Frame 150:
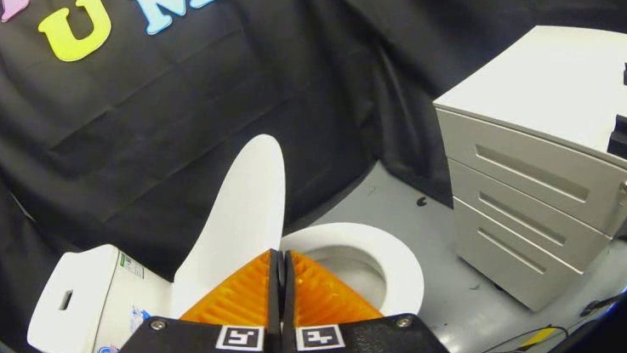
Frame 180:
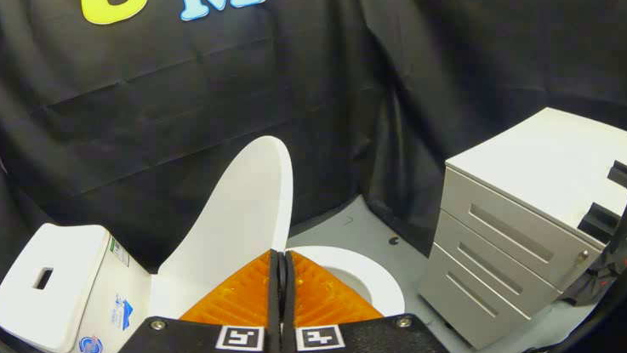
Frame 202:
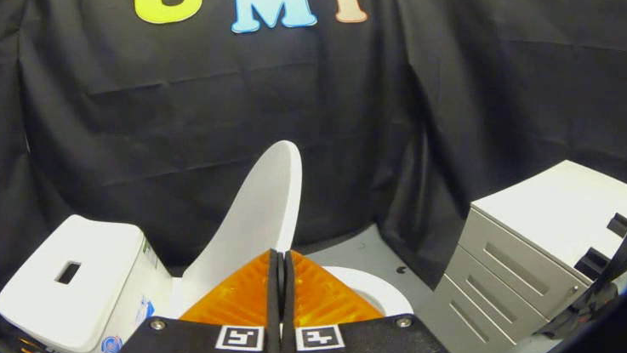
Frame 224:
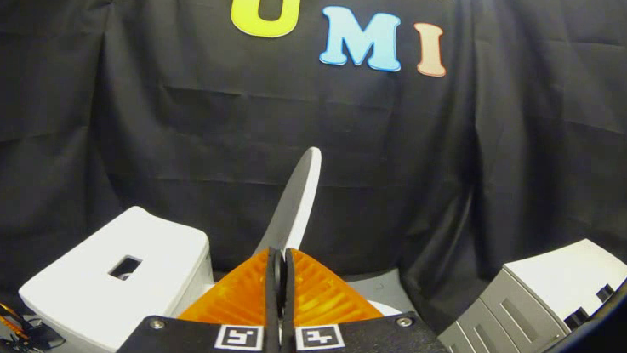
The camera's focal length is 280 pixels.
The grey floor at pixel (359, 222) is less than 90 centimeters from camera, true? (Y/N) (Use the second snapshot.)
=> N
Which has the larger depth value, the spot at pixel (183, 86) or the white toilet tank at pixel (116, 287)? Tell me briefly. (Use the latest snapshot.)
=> Farther: the spot at pixel (183, 86)
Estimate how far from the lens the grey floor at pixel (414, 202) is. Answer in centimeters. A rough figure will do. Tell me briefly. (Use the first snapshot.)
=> Estimated at 95 centimeters.
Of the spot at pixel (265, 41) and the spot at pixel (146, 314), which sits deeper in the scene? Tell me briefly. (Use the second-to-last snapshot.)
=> The more distant is the spot at pixel (265, 41).
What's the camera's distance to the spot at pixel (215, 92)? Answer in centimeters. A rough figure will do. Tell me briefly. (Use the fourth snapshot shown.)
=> That's 99 centimeters.
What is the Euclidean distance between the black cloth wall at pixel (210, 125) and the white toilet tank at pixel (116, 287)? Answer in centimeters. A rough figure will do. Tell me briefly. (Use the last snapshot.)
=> I get 85 centimeters.
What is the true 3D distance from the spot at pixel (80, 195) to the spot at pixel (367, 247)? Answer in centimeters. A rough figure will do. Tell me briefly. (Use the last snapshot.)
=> It comes to 126 centimeters.
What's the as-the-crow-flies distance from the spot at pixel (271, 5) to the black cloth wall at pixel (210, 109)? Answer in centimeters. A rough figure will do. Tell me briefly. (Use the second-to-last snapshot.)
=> 58 centimeters
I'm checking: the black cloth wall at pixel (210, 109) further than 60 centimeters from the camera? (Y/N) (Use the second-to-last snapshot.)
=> Y
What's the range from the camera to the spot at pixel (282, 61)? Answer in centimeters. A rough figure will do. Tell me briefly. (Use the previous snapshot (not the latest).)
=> About 104 centimeters.
